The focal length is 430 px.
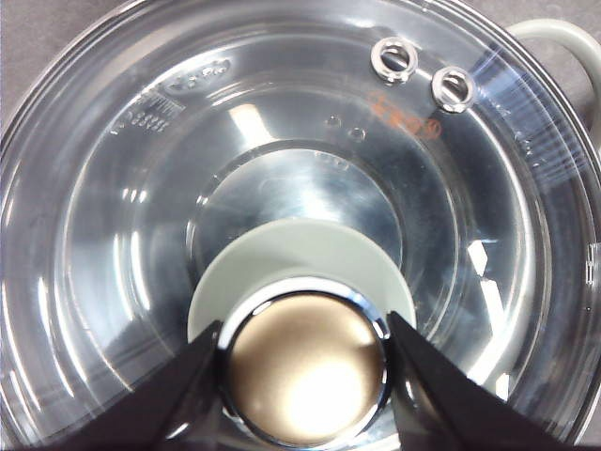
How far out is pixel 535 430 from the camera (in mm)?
71

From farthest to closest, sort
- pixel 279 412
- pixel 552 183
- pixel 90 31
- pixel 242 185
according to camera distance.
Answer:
pixel 242 185 → pixel 552 183 → pixel 90 31 → pixel 279 412

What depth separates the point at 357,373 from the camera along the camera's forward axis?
103 millimetres

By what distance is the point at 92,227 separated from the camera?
0.632ft

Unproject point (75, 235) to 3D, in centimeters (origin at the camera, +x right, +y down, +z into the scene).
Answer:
(-10.2, 0.5, 18.4)

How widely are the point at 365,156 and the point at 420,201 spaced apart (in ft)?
0.132

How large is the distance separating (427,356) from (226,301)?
62 mm

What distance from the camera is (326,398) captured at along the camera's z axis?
0.336 feet

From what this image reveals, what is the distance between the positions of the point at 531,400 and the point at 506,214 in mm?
80

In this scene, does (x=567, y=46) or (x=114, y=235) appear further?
(x=114, y=235)

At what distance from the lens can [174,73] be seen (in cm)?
17.3

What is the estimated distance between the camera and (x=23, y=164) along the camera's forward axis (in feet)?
0.506

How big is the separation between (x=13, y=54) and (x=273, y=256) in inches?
10.65

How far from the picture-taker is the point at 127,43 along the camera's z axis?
152mm

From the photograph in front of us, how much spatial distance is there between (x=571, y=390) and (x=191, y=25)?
0.204 metres

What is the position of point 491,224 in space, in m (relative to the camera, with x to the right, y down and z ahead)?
(0.085, 0.000, 0.203)

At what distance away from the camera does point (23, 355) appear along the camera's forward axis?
16.3 cm

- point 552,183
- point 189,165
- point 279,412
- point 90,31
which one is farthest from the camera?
point 189,165

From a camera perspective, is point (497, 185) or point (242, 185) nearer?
point (497, 185)

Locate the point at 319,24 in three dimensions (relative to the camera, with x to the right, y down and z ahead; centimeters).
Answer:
(0.3, -7.7, 16.5)

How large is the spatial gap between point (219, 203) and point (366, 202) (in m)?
0.089

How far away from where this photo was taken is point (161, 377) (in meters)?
0.090

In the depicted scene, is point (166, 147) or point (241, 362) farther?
point (166, 147)
